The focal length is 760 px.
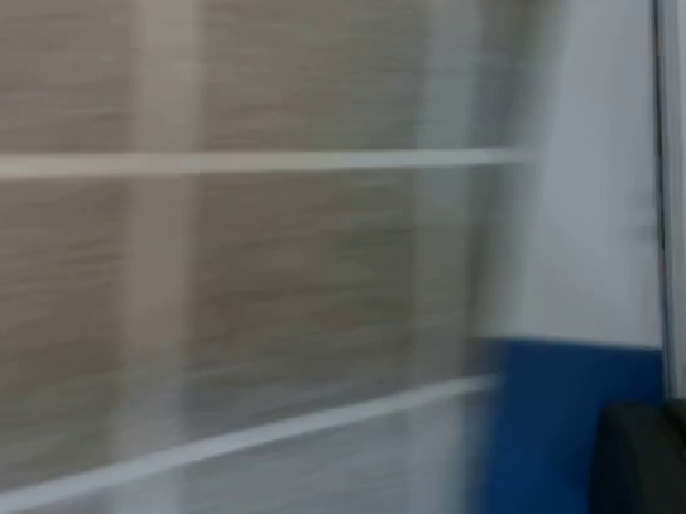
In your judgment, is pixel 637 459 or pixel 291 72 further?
pixel 291 72

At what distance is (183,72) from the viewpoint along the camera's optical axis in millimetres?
131

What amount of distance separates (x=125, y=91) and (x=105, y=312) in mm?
36

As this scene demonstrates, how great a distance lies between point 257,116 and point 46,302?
4.8 cm

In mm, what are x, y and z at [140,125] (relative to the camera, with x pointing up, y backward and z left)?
(22, -127, 33)

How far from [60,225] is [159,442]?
0.127 ft

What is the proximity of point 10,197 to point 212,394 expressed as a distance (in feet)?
0.15

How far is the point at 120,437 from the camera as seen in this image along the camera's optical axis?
4.87 inches

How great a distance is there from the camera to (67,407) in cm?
12.0

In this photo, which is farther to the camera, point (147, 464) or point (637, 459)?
point (147, 464)

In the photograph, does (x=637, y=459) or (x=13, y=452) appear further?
(x=13, y=452)

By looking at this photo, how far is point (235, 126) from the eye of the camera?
13.5 cm

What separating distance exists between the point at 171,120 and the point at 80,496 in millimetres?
62

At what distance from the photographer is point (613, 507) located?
0.10m

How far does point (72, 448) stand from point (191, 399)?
0.02 m

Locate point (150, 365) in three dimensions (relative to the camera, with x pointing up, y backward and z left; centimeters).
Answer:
(-1.8, -12.6, 3.2)

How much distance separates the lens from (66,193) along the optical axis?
121 millimetres

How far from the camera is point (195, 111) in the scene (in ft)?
0.43

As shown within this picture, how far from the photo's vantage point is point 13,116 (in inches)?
4.68

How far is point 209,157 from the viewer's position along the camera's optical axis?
13.3 centimetres

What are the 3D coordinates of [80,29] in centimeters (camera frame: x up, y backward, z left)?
(3.6, -12.3, 4.2)
